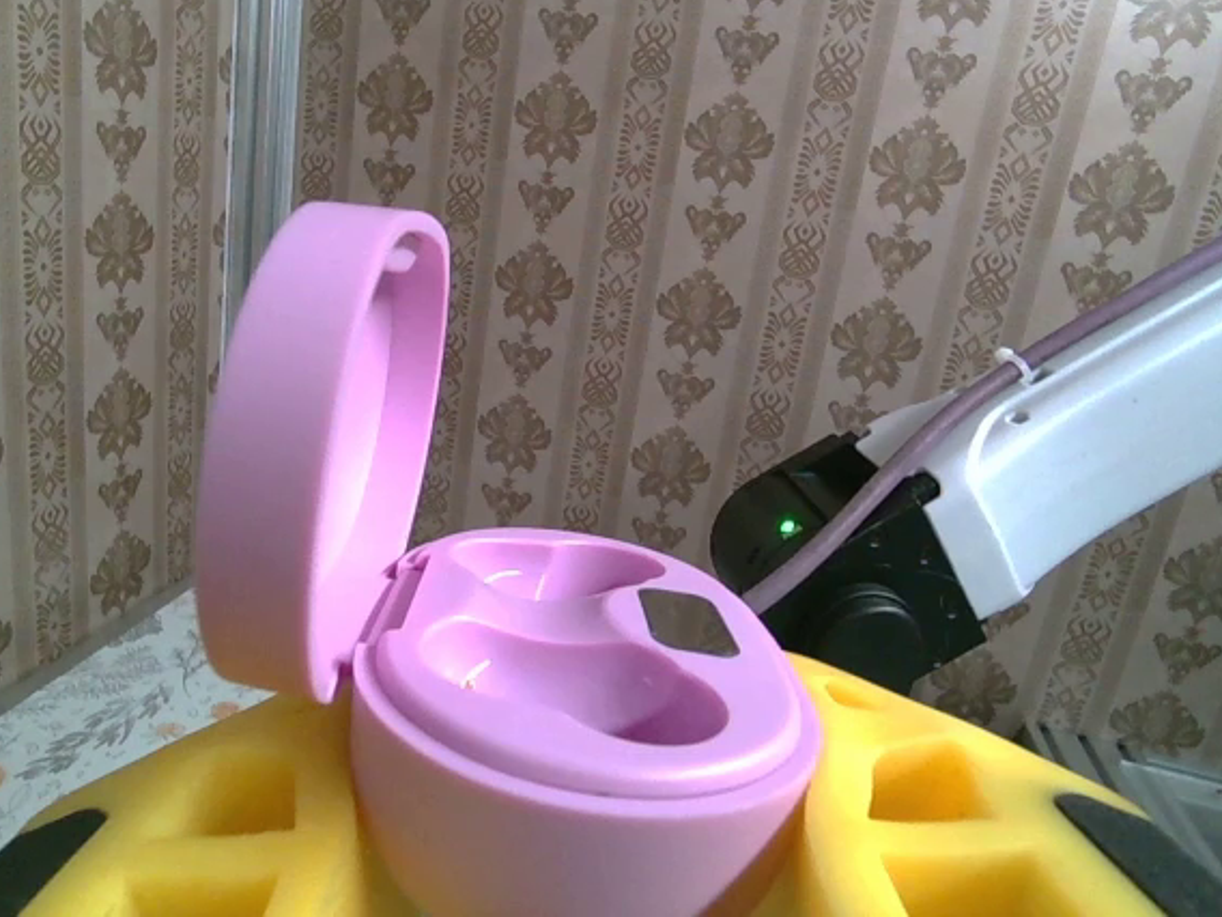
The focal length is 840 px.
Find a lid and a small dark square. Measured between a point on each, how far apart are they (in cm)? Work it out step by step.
Lid: at (321, 422), depth ≈ 5.8 cm
Small dark square: at (685, 621), depth ≈ 8.1 cm
Gap across the image ≈ 3.5 cm
Depth gap = 8.1 - 5.8 = 2.3 cm
Straight-line distance = sqrt(gap across the image^2 + depth gap^2) = sqrt(3.5^2 + 2.3^2) = 4.2 cm
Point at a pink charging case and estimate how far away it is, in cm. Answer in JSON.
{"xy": [588, 735], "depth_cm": 5.8}
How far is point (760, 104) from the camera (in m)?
0.64
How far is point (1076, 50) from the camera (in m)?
0.58
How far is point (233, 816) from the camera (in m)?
0.07
